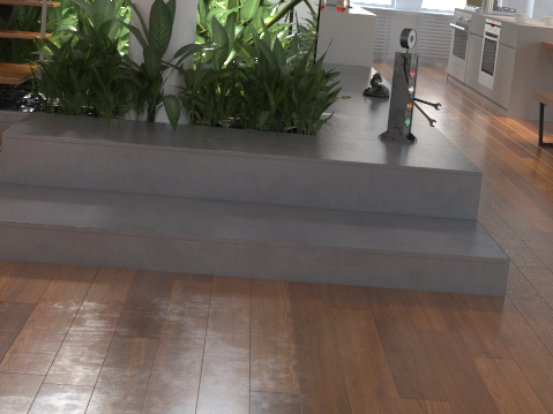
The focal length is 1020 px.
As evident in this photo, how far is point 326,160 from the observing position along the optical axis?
14.6 feet

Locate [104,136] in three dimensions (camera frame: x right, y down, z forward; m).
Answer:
(-0.76, -0.31, 4.53)

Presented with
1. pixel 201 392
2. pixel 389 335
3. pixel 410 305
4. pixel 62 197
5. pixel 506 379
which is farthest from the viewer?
pixel 62 197

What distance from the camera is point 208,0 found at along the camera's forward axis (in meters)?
5.90

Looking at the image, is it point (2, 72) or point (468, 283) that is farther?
point (2, 72)

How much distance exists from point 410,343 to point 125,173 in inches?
63.8

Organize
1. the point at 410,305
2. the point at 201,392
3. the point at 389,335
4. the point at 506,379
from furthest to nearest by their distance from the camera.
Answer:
the point at 410,305 > the point at 389,335 > the point at 506,379 > the point at 201,392

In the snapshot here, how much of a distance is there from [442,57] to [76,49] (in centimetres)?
930

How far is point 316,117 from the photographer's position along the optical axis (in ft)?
16.6

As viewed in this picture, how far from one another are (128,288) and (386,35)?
10.5 metres

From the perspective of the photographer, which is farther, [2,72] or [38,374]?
[2,72]

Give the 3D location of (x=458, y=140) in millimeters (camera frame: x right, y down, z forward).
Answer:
(1364, -501, 7604)

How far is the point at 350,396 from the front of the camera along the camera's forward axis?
9.77ft

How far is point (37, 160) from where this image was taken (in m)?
4.43

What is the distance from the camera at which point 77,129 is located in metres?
4.63

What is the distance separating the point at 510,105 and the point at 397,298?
5.54 m

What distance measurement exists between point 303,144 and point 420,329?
1.44 m

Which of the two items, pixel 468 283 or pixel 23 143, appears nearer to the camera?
pixel 468 283

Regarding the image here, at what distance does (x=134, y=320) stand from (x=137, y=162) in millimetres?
1174

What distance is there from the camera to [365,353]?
3.31 m

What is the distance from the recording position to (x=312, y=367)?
3.16m

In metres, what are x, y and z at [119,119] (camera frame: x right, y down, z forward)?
(-0.76, -0.43, 5.00)

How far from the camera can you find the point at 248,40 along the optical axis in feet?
19.4
